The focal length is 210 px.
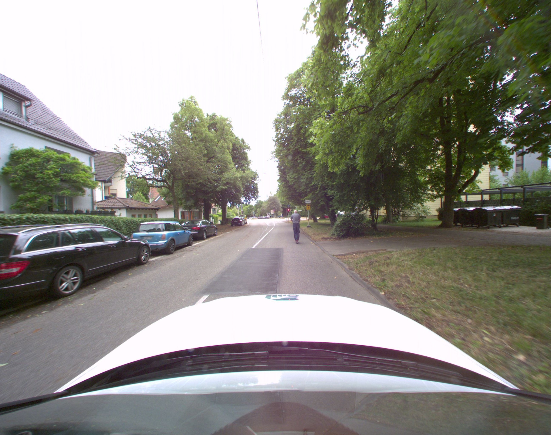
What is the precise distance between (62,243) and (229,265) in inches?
151

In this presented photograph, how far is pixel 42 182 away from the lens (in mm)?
11728

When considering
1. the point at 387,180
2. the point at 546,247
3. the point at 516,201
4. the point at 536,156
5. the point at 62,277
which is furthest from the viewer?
the point at 536,156

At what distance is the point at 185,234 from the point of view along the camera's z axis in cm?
1055

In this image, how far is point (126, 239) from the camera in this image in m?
6.19

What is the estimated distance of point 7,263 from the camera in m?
3.52

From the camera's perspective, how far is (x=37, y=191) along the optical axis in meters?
11.8

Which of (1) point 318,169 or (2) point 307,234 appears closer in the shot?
(1) point 318,169

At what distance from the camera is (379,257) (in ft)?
20.6

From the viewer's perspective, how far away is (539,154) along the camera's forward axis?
45911mm

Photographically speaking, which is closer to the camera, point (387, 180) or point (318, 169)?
point (318, 169)

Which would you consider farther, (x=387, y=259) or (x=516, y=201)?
(x=516, y=201)

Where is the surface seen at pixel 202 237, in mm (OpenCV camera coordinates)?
(-5212, 1409, 14065)

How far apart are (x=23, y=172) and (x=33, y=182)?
0.62m

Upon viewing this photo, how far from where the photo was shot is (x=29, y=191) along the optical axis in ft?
40.5

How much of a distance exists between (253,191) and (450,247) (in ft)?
92.9

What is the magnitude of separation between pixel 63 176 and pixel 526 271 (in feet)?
67.0

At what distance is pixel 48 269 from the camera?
3.82 m

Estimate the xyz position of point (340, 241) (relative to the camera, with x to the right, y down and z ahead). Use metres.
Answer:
(3.32, 1.36, 11.29)

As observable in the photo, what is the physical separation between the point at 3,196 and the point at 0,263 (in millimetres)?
13002

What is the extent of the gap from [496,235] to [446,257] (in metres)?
7.17

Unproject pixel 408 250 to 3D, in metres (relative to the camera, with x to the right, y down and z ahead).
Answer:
(4.55, 1.19, 7.26)

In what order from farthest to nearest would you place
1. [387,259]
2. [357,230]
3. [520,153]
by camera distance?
[357,230], [520,153], [387,259]
